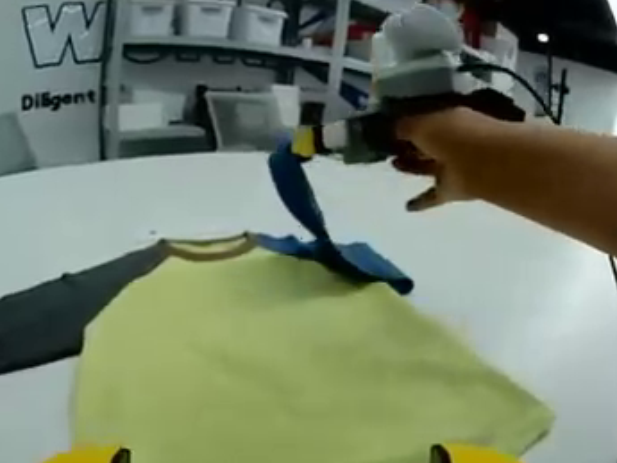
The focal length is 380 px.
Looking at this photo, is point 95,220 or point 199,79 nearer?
point 95,220

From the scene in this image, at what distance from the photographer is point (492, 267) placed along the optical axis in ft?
1.871

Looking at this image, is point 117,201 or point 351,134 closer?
point 351,134

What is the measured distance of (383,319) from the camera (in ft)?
1.213

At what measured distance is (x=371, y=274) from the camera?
452mm

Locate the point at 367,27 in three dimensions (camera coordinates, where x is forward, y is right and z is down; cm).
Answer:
(319.5, 57.5, -193.1)

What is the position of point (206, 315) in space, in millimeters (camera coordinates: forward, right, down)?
(339, -95, 77)

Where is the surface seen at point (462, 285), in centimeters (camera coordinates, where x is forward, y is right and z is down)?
(48.5, 21.0, 6.8)

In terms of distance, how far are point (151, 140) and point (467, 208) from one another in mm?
2127

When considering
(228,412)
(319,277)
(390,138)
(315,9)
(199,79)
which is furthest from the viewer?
(315,9)

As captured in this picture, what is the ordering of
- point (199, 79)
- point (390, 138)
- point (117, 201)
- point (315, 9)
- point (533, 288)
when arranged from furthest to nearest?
point (315, 9) → point (199, 79) → point (117, 201) → point (533, 288) → point (390, 138)

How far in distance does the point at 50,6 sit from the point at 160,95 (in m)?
1.066

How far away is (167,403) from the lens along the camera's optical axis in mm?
231

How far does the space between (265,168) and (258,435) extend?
0.830m

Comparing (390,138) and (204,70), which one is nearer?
(390,138)

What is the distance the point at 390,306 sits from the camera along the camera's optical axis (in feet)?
1.281

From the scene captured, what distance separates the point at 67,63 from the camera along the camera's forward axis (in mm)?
1970

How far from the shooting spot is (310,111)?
3036mm

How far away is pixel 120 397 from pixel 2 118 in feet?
6.570

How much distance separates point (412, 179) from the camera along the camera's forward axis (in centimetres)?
115.6

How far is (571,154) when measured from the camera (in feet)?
0.613

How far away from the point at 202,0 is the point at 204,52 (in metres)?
0.735

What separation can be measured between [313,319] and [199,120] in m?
2.235
